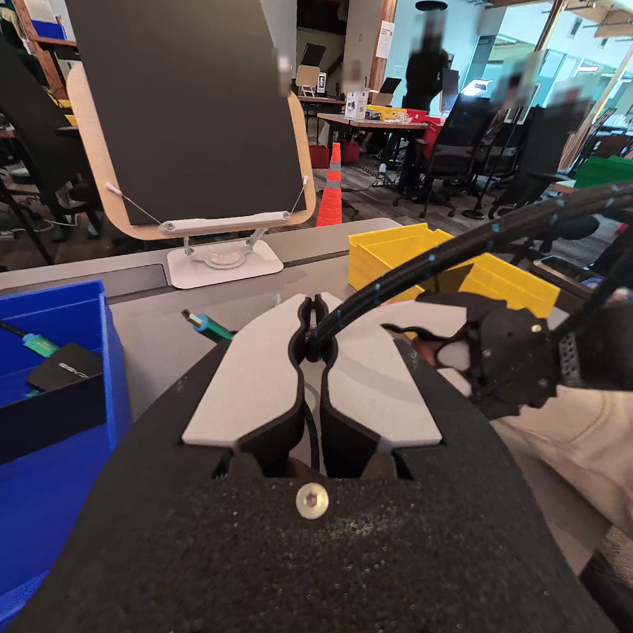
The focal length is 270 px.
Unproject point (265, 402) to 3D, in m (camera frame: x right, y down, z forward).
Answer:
(-0.014, 0.023, 0.072)

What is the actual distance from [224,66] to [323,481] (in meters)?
0.60

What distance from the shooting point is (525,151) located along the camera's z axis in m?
1.62

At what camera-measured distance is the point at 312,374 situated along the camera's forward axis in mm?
378

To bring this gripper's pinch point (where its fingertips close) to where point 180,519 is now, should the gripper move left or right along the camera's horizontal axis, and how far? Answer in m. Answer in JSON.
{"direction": "left", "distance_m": 0.022}

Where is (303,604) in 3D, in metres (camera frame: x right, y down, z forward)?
(-0.002, 0.041, 0.038)

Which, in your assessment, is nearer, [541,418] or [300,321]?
[300,321]

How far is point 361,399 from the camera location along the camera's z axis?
0.07m

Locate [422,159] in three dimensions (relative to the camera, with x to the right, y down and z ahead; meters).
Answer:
(1.114, -1.646, 2.782)

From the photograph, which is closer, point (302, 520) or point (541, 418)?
point (302, 520)

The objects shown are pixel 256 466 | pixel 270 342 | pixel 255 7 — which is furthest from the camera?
pixel 255 7

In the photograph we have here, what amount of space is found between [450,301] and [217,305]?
38.7 centimetres

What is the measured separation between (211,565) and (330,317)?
0.07 metres

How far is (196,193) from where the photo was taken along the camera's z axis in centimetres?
41.8

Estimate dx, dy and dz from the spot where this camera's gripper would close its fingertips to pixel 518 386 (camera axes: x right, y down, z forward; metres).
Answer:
(0.150, 0.061, 0.052)

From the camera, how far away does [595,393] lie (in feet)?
0.78

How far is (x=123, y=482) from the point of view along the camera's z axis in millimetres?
55

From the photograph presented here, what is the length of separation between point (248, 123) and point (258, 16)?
0.20 metres

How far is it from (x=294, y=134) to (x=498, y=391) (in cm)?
50.6

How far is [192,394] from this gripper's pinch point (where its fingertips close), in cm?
8.3

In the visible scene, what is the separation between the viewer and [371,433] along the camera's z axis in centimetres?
6.4

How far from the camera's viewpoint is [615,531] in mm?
309

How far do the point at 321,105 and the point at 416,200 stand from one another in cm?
209.9

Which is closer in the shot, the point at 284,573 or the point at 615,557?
the point at 284,573

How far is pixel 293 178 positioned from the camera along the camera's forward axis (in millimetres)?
484

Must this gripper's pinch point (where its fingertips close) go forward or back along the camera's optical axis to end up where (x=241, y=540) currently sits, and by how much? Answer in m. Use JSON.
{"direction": "back", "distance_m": 0.099}

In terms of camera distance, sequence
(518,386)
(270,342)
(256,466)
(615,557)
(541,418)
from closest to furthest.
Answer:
(256,466), (270,342), (518,386), (541,418), (615,557)
